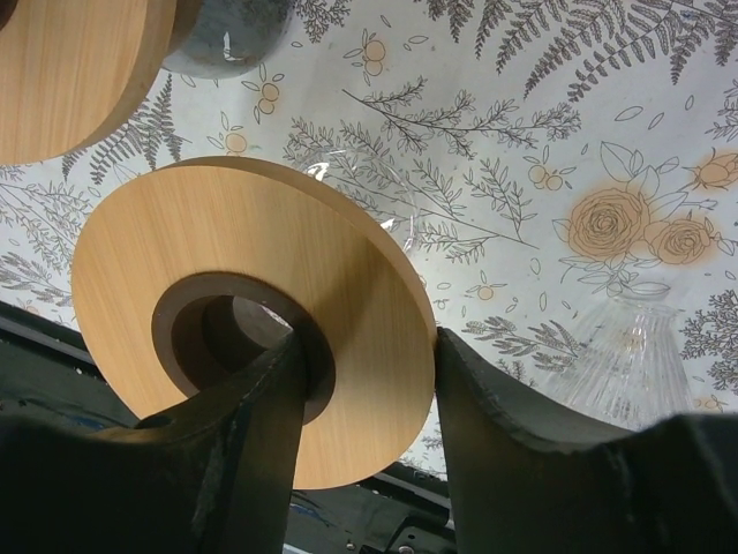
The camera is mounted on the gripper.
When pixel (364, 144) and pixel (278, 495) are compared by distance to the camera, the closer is pixel (278, 495).
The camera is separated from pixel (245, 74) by 24.3 centimeters.
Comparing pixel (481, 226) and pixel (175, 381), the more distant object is pixel (481, 226).
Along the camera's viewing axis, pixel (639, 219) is 24.2 centimeters out.
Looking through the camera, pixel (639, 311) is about 26.6 centimeters away.
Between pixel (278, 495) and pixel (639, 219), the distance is 23.1 centimeters.
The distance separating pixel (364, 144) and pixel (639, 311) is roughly 18.8 centimeters.
